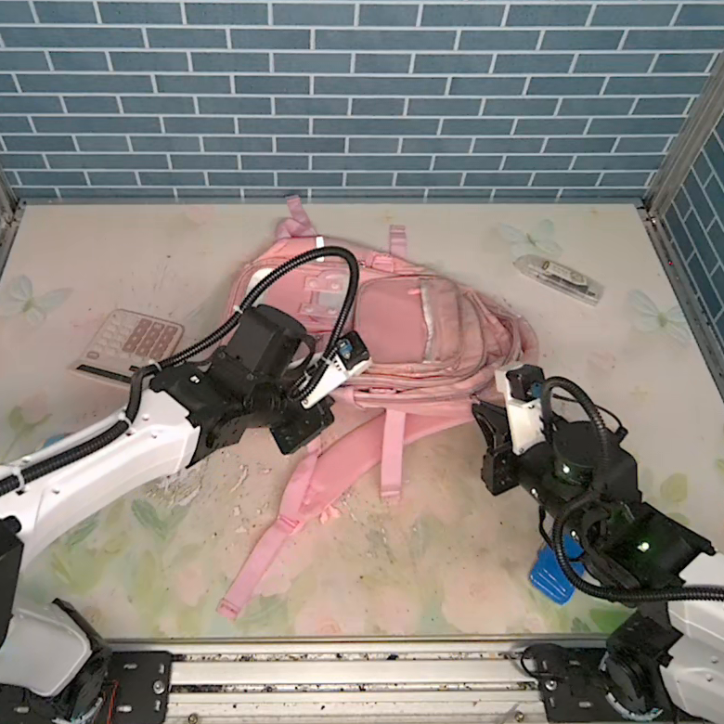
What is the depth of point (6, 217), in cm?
126.7
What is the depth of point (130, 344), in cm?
101.4
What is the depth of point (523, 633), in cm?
79.8
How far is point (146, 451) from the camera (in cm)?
54.5
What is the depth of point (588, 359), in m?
1.032
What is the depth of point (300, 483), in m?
0.872
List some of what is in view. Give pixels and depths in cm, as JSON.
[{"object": "aluminium base rail", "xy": [216, 698], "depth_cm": 75.1}, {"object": "clear plastic pen box", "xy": [568, 280], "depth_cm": 111.4}]
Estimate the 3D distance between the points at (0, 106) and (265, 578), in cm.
83.0
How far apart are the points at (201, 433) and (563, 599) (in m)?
0.516
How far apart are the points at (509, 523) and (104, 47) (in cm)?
88.2
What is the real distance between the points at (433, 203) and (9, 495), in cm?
96.6
